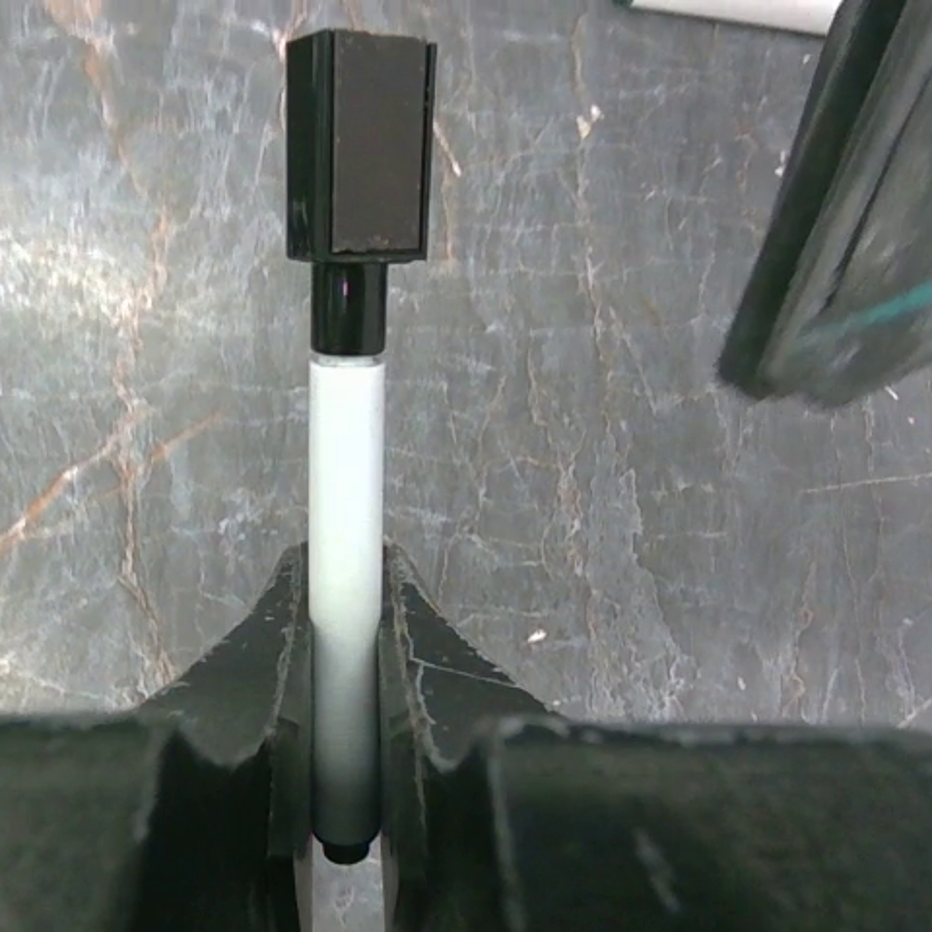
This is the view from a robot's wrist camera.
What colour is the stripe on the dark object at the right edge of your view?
The stripe is teal.

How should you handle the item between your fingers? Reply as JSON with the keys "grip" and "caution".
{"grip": "hold the barrel gently but firmly between both fingers", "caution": "avoid pulling on the cap so it does not come off"}

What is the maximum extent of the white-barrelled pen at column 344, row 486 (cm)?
6.3

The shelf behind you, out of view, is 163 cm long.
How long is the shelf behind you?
163 cm long.

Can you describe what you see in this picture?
A white marker with a black, block-shaped cap sits between two dark gripper fingers above a grey, stone-patterned surface, with a dark object at the right and part of a white object at the top.

